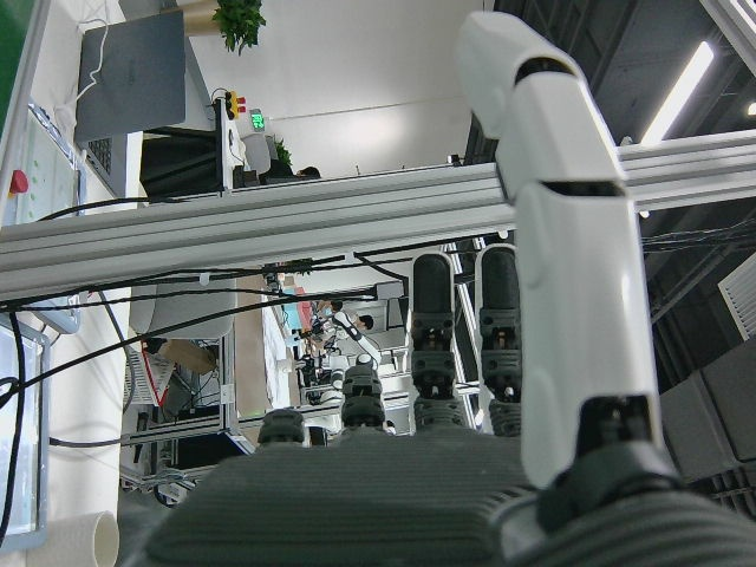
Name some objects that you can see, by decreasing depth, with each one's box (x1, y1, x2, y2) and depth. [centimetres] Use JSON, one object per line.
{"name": "gray laptop", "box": [74, 13, 185, 197], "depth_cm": 111.0}
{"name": "white paper roll", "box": [26, 511, 119, 567], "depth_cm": 75.1}

